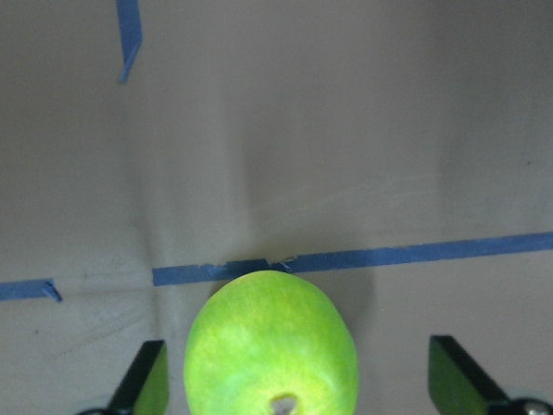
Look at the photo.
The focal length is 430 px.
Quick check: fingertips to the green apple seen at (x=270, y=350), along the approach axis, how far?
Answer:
0.008 m
